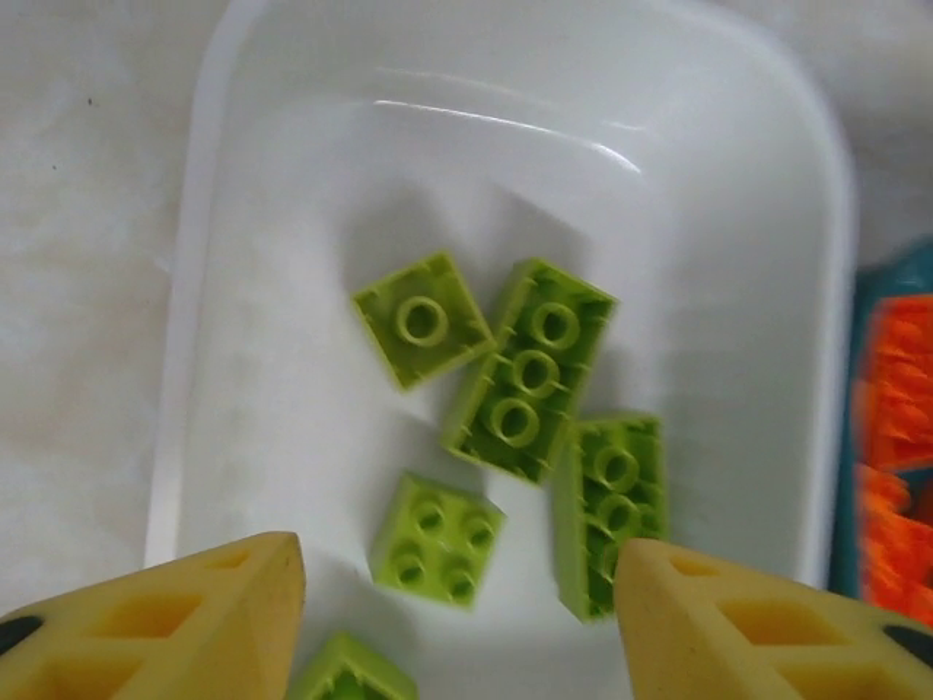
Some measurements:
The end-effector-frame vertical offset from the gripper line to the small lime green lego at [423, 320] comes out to 0.3 inches up.
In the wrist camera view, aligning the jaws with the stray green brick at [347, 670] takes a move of 1.3 inches to the left and 3.1 inches down.
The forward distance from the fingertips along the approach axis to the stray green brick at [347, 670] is 1.4 inches.
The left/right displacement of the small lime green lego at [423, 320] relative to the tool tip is 0.4 inches to the left.
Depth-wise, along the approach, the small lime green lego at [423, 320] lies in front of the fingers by 3.4 inches.
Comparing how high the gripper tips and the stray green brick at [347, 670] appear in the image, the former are higher.
